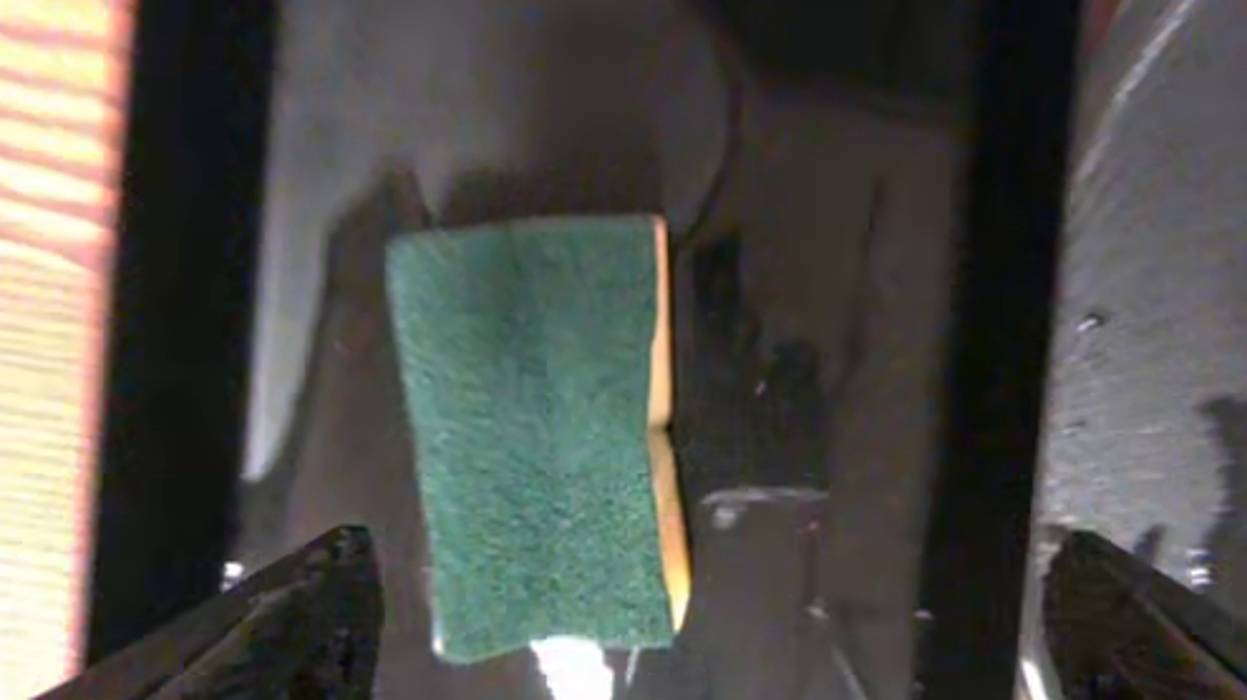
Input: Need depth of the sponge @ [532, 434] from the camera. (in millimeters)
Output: 167
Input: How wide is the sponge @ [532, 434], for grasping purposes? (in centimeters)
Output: 5.1
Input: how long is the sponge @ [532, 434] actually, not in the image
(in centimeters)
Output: 8.7
